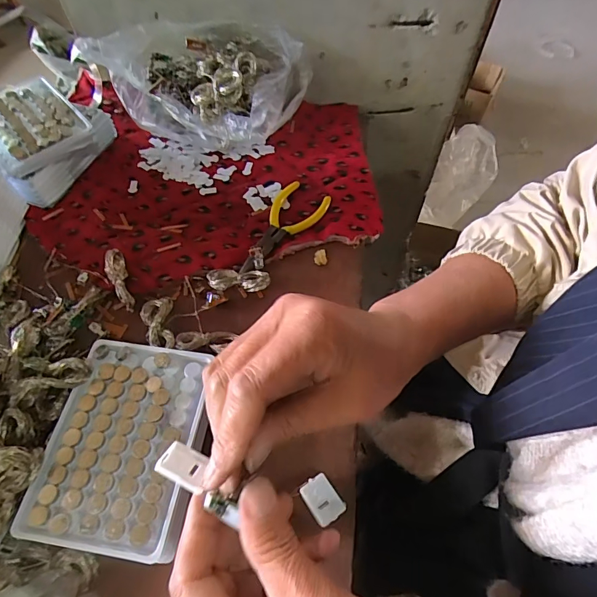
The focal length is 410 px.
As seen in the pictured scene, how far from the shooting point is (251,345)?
0.204m

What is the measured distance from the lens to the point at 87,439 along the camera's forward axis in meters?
0.265

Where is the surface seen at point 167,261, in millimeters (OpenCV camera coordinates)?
(-119, -34, 371)

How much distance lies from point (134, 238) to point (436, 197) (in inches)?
36.12

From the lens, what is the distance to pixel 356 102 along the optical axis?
1.621 ft

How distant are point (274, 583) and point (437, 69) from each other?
496 mm

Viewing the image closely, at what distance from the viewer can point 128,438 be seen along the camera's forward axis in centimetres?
26.9

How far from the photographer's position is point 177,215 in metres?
0.402

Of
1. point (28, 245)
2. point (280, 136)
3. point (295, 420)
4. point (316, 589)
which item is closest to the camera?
point (316, 589)

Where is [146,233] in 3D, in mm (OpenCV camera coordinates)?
(-144, -61, 388)

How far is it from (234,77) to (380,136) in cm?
20.9

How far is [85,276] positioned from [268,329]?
230mm

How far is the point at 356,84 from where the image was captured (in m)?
0.472

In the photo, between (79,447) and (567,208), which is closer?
(79,447)

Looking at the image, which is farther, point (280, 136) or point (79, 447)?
point (280, 136)

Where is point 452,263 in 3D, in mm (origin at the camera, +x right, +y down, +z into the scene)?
(118, -27, 315)

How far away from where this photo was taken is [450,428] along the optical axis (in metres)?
0.339

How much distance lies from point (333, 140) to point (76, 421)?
0.371 m

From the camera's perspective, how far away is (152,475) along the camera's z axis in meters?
0.260

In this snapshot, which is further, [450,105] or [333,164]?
[450,105]

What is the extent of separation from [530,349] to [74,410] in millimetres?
296

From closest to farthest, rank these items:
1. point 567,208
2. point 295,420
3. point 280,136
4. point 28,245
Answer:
point 295,420 → point 567,208 → point 28,245 → point 280,136

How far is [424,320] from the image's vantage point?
0.851ft
